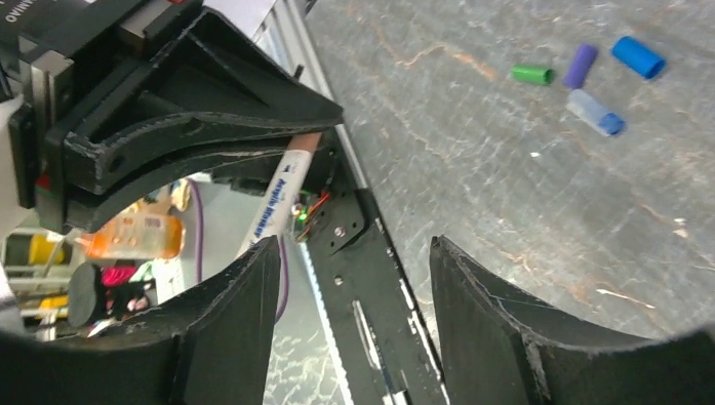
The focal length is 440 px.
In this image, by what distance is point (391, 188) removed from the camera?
450mm

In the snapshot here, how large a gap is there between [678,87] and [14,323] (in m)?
0.35

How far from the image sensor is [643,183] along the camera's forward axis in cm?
28.5

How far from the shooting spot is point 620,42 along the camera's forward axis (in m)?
0.29

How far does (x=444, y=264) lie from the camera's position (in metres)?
0.12

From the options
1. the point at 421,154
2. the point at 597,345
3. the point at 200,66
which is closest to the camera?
the point at 597,345

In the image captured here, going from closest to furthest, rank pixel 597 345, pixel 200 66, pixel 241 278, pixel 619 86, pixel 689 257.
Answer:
pixel 597 345, pixel 241 278, pixel 200 66, pixel 689 257, pixel 619 86

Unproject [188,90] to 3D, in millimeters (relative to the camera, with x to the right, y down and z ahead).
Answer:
(-71, -47, 186)

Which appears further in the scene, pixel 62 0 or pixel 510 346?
pixel 62 0

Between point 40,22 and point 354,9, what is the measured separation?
42.6 cm

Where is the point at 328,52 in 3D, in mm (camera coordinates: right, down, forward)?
(-36, -189, 556)

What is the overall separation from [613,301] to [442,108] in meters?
0.22

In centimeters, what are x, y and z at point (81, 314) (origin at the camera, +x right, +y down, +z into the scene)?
(-131.4, 53.2, 211.1)

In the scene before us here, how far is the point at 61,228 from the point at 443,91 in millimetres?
333

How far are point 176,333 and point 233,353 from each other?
25 millimetres

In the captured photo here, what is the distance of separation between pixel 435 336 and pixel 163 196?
636 millimetres

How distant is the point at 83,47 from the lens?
14.0 cm

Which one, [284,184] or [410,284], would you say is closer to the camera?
[284,184]

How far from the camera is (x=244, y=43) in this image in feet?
0.68

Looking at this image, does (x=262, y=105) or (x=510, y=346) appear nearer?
(x=510, y=346)

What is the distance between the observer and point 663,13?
0.940ft

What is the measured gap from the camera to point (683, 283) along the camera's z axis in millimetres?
264

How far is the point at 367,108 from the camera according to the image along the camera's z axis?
49.0 centimetres
